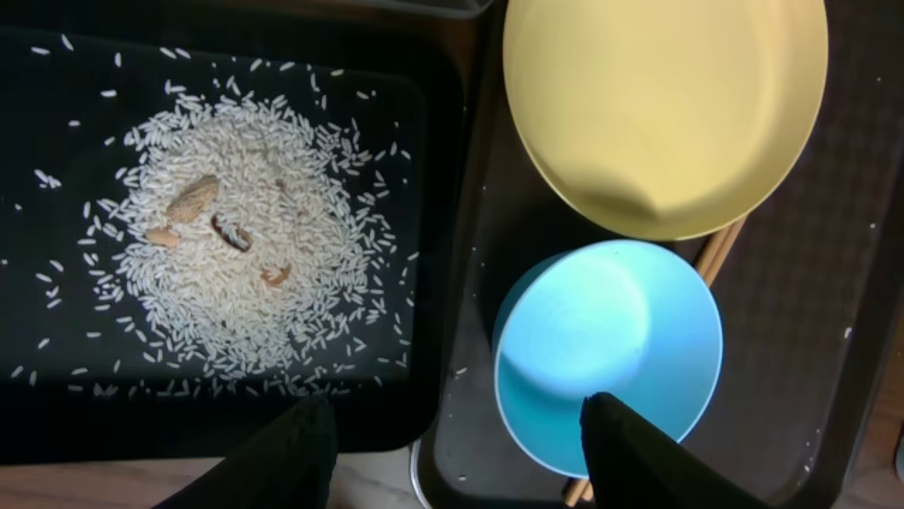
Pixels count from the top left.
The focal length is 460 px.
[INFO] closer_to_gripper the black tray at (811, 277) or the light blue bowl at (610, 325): The light blue bowl
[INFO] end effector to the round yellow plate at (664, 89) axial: 19.8 cm
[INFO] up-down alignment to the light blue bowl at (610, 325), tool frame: 8.4 cm down
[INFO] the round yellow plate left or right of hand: Right
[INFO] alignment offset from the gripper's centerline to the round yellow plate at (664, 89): 11.6 cm right; 4.3 cm up
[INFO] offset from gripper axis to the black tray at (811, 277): 23.1 cm right; 7.1 cm down
